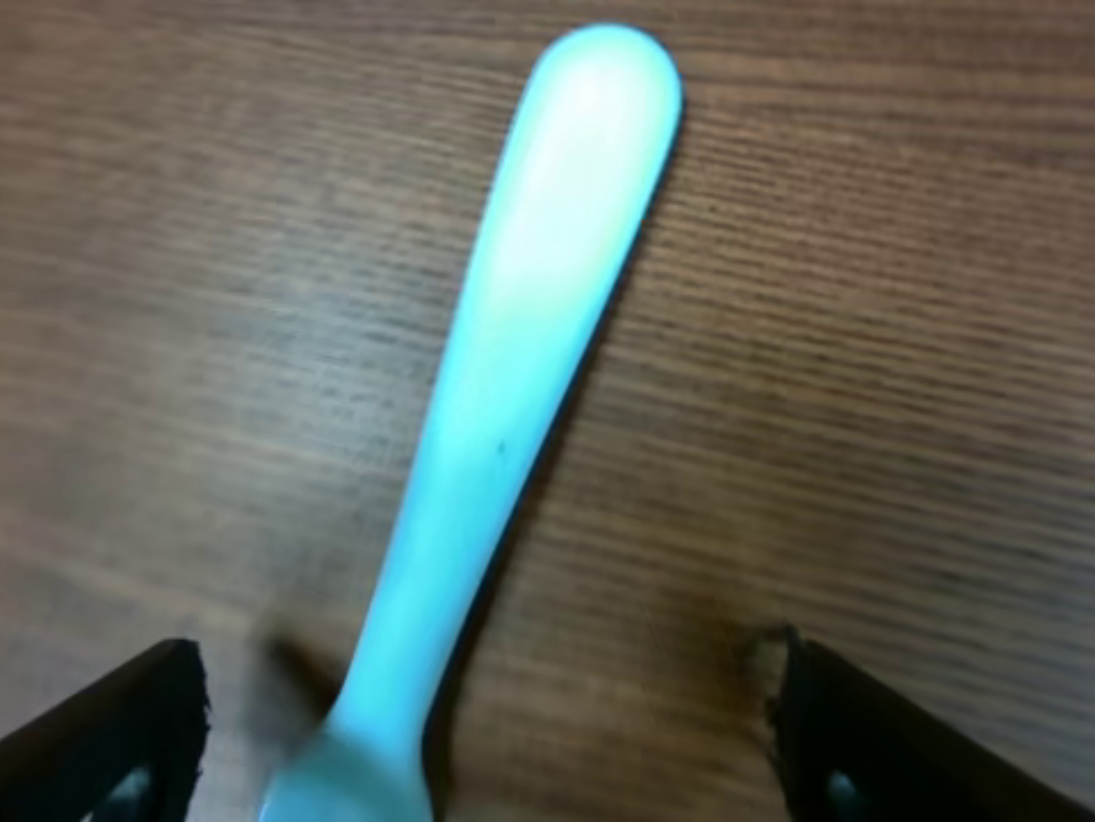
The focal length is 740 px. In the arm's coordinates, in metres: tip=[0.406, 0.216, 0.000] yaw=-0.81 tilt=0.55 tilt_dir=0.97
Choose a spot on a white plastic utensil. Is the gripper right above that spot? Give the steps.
White plastic utensil: at (594, 126)
Going straight down, the gripper lands at: (499, 653)
Gap right in the image ≈ 0.014 m
Gap up in the image ≈ 0.074 m
Image right, in the arm's axes = (cos(yaw), sin(yaw)) = (cos(-0.81), sin(-0.81)) = (0.689, -0.724)
Image up, in the arm's axes = (-sin(yaw), cos(yaw)) = (0.724, 0.689)
Move = gap right × image right + gap up × image up = 0.014 × (0.689, -0.724) + 0.074 × (0.724, 0.689) = (0.063, 0.041) m
Goal = tip + move = (0.406, 0.216) + (0.063, 0.041) = (0.469, 0.257) m
Length of the move = √(0.063² + 0.041²) = 0.075 m
Lined up (within 0.02 m)? 0.075 ≥ 0.02, so no
